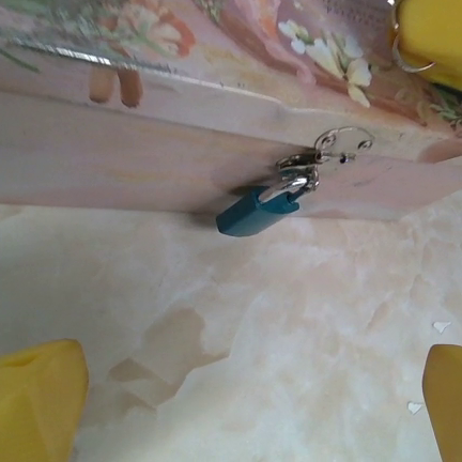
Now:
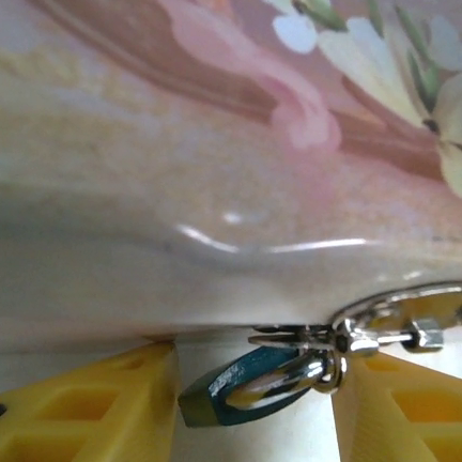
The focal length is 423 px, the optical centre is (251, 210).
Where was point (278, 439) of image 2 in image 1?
[258, 250]
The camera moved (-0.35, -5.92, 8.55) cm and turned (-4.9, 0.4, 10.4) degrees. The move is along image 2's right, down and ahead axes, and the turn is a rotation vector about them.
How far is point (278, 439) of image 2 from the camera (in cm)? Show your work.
In image 1: (258, 250)
Lens distortion: small
With the camera's turn undone = (258, 250) rotated by (4.9, -0.4, -10.4) degrees = (259, 212)
Parallax in y = 212 − 439 = -227 px
Pixels from centre = 212 − 210 = 2 px
Depth = (focal length × move down − pixels from centre × move ahead) ÷ parallax = (423 × (-5.92) − 2 × 8.55) ÷ (-227) = (-2504.16 − 17.1) ÷ (-227) = -2521.26 ÷ (-227) = 11.1 cm
